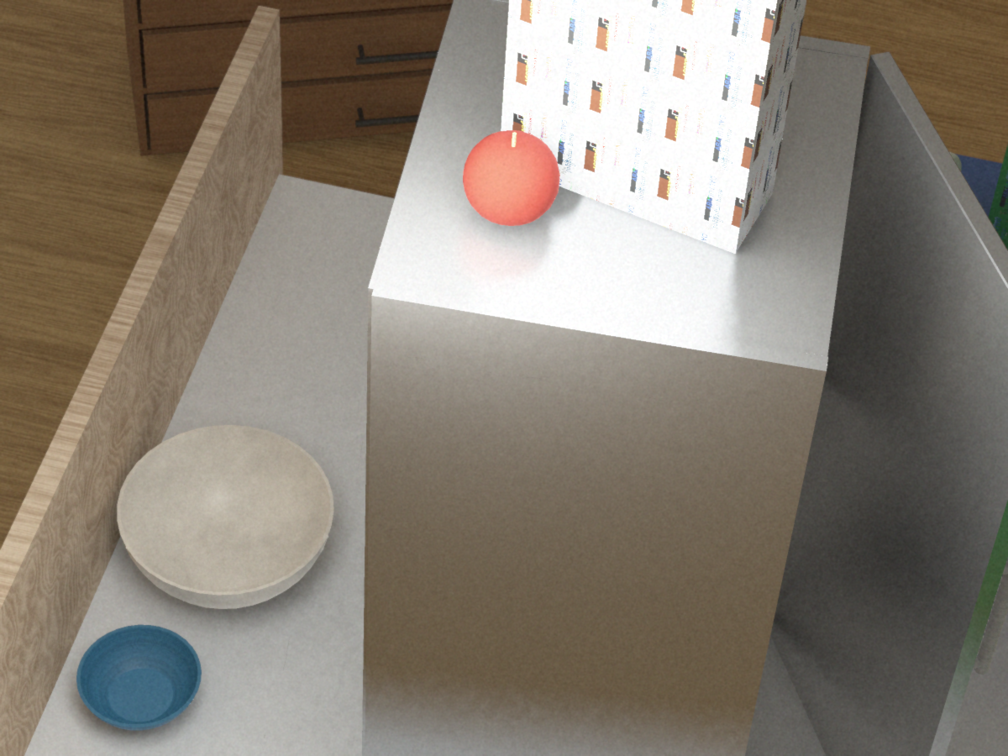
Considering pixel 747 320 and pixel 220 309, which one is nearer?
pixel 747 320

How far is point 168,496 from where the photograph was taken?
7.498ft

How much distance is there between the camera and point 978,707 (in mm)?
2212

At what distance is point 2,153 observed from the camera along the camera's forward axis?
3.876 metres

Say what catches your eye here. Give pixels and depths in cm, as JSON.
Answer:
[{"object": "bowl", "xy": [139, 677], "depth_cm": 218.6}]

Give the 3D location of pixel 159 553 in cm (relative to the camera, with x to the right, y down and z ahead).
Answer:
(-29.4, 15.0, 225.8)

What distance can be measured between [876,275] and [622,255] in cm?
27.6

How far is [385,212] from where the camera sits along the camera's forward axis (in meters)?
2.558

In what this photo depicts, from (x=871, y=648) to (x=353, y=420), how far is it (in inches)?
22.81

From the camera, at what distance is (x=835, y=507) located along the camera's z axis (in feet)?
6.664

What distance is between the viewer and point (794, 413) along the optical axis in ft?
5.353

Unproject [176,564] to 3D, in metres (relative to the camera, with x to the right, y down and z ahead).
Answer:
(-0.279, 0.159, 2.261)

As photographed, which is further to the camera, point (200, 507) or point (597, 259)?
point (200, 507)

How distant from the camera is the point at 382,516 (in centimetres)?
178.3

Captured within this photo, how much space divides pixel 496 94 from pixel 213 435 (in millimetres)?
640

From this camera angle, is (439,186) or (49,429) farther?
(49,429)

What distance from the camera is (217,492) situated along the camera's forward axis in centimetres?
230.4

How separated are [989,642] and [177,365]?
80.9cm
